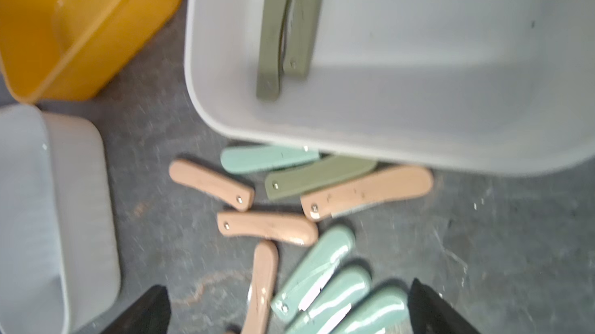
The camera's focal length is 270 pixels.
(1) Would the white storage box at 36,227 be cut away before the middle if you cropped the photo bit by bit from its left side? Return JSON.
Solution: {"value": "yes"}
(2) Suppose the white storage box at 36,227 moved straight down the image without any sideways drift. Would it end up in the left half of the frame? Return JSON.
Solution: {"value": "yes"}
